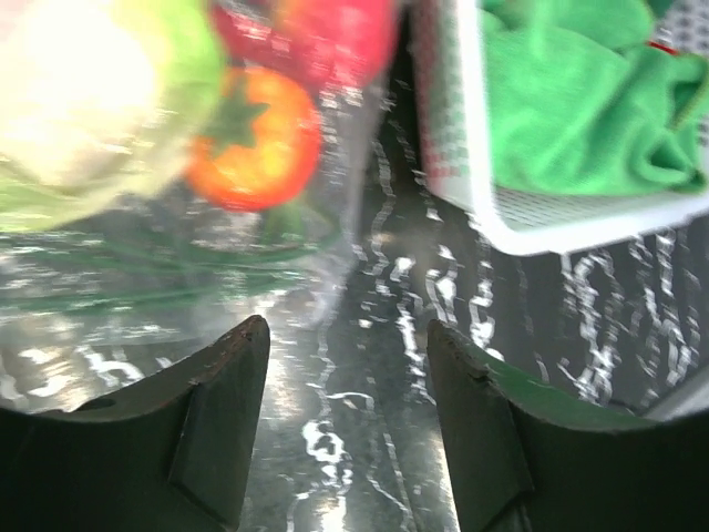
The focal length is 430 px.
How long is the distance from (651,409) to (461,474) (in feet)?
1.830

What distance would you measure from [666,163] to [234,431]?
0.374m

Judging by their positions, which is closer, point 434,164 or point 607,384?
point 434,164

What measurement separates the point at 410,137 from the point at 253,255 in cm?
15.0

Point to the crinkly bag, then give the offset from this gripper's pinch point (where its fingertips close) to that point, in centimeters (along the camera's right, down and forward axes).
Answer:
(121, 289), offset (-13.9, -0.7, 10.9)

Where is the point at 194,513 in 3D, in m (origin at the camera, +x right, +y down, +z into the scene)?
(-0.030, 0.046, 0.080)

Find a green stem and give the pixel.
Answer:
[234, 123]

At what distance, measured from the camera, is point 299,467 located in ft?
1.067

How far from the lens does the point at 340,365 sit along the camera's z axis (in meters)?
0.329

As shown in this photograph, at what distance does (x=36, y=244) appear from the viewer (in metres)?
0.237

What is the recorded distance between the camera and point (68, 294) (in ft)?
0.808

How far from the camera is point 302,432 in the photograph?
32.3cm

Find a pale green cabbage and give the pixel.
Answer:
(79, 101)

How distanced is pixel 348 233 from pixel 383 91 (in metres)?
0.107

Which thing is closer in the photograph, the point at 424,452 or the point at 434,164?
the point at 434,164

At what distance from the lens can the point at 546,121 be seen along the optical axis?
0.901 ft

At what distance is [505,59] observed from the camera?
24.4cm

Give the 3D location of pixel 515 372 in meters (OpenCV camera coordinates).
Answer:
(0.035, 0.023, 0.095)

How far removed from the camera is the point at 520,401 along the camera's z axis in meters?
0.079

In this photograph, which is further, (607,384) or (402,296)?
(607,384)
